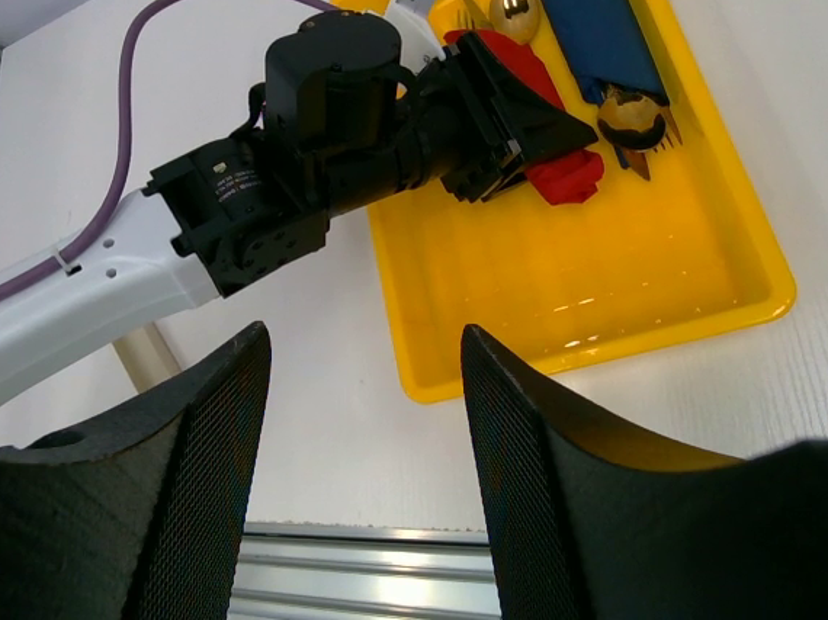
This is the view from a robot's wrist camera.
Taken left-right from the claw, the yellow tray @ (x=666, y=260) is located twenty-one centimetres to the right.
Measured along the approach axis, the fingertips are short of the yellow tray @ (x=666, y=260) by eighteen centimetres.
